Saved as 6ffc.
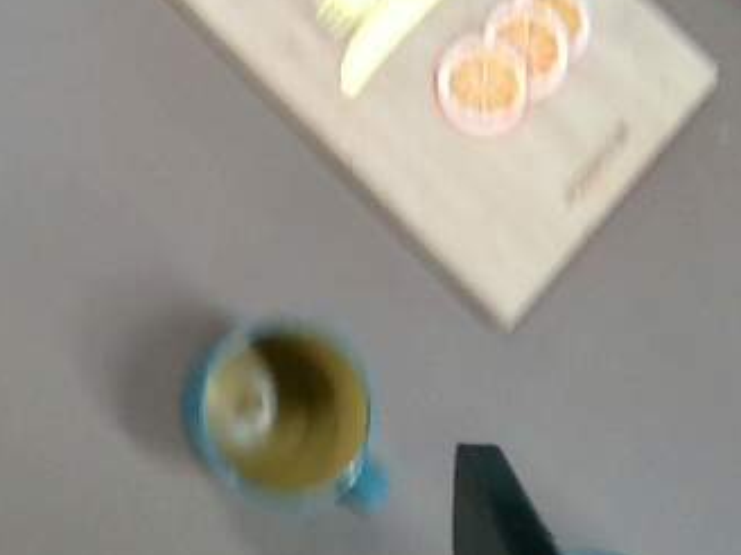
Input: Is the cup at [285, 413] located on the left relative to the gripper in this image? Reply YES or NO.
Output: NO
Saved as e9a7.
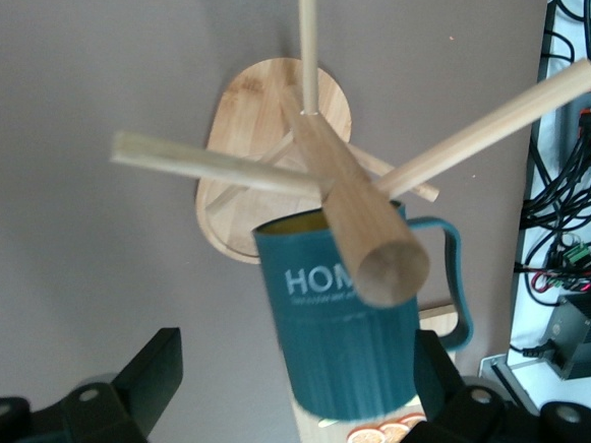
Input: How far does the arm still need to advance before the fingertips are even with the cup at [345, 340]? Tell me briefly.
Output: Depth-wise, along the approach, the cup at [345, 340] lies in front of the fingers by 1.6cm.
